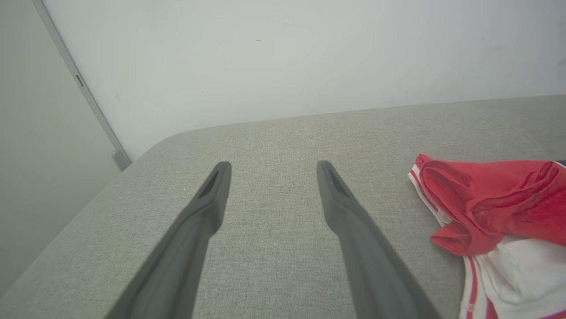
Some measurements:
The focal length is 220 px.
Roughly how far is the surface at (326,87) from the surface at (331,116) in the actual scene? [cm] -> My estimate is 21.7 cm.
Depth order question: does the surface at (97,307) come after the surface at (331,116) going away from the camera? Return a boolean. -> false
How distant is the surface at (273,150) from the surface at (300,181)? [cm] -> approx 9.7 cm
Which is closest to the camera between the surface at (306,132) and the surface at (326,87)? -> I'd say the surface at (306,132).
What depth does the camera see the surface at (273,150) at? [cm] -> Roughly 37.1 cm from the viewpoint.
